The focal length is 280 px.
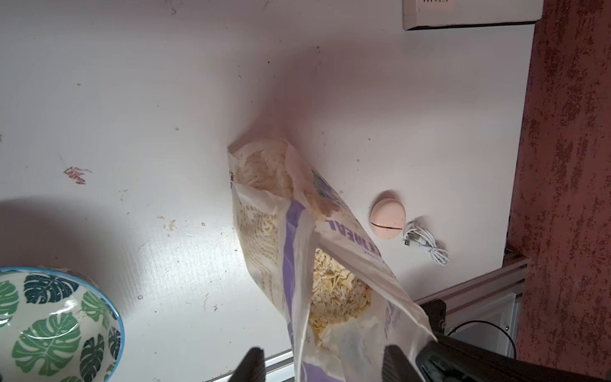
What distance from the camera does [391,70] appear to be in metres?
0.326

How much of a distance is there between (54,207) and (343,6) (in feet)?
1.025

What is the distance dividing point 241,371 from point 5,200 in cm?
26.4

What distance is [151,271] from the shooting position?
11.04 inches

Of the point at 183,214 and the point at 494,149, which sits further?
the point at 494,149

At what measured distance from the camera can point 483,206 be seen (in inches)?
16.96

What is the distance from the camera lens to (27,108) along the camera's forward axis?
0.745ft

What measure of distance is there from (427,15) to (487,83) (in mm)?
147

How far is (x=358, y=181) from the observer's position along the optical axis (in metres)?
0.341

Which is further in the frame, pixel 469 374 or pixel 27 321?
pixel 27 321

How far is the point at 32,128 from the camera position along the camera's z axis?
230 millimetres

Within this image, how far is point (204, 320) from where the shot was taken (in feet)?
1.014

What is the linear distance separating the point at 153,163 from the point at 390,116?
25.7 centimetres

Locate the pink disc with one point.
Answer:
(387, 219)

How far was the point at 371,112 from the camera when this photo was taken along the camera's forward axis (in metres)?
0.329

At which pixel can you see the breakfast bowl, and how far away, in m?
(11,341), 0.242 m

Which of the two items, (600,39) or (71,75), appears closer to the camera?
(71,75)

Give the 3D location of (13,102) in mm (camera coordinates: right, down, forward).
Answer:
(-213, -61, 223)

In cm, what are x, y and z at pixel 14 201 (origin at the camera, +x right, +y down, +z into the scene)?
(-22.6, 0.8, 23.5)
